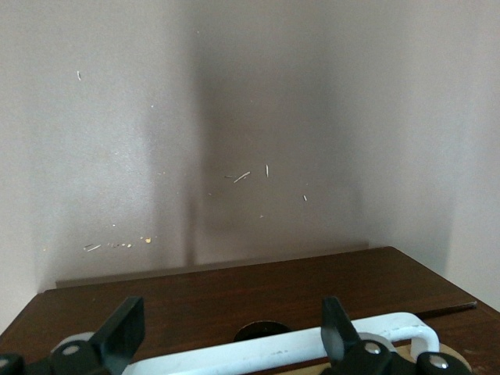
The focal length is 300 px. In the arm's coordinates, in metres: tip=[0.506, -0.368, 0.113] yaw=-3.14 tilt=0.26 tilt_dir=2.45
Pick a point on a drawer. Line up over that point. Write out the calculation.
Drawer: at (234, 294)
Spot straight below the gripper: (214, 227)
Gap right in the picture: about 0.010 m
Gap up in the picture: about -0.038 m
Picture right, in the arm's axes = (cos(yaw), sin(yaw)) = (cos(-3.14), sin(-3.14)) = (-1.000, -0.002)
Picture up, in the arm's axes = (-sin(yaw), cos(yaw)) = (0.002, -1.000)
Move = gap right * picture right + gap up * picture up = 0.010 * (-1.000, -0.002) + (-0.038) * (0.002, -1.000) = (-0.010, 0.038) m
New position = tip + move = (0.506, -0.368) + (-0.010, 0.038) = (0.496, -0.330) m
Distance to move = sqrt((-0.010)^2 + 0.038^2) = 0.039 m
Lined up to begin with (within 0.02 m)? 0.039 >= 0.02, so no
